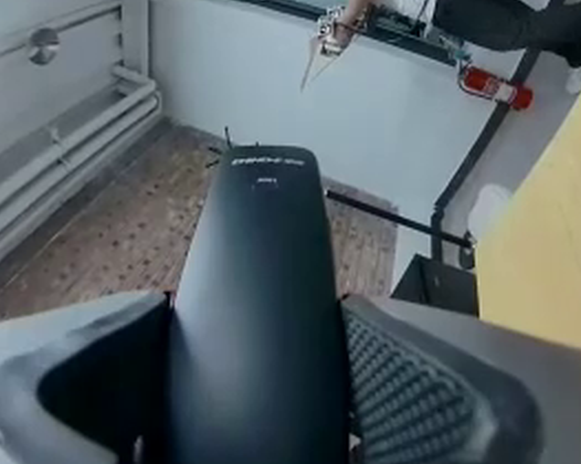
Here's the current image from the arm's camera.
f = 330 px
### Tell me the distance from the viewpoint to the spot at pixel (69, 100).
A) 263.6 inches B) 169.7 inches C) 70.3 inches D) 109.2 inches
C)

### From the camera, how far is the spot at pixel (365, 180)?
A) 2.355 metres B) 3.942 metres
A)

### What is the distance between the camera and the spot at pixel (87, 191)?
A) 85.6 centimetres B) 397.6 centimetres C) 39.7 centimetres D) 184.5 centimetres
D)

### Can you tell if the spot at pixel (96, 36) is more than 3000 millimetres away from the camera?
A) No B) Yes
A)

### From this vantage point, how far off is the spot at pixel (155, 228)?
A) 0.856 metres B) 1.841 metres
B)

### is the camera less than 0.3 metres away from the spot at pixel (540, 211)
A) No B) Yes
A)

